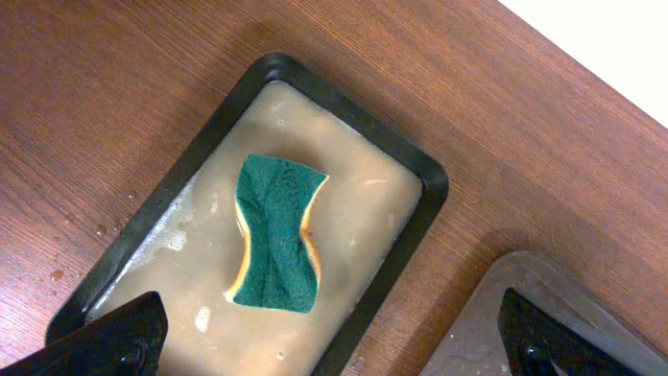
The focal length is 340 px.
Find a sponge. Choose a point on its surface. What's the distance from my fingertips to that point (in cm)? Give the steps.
Where the fingertips would meet: at (331, 309), depth ≈ 9.5 cm
Sponge: at (279, 184), depth ≈ 26.1 cm
Forward = object depth − fingertip depth = 26.1 − 9.5 = 16.6 cm
Right of the fingertips ≈ -4.2 cm
Down from the fingertips ≈ -3.7 cm
Distance = √(forward² + right² + down²) = √(16.6² + (-4.2)² + (-3.7)²) = 17.5 cm
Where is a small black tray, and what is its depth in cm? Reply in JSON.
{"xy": [275, 67], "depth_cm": 28.1}
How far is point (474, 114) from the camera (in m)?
0.336
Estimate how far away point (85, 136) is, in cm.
27.5
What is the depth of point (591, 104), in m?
0.361
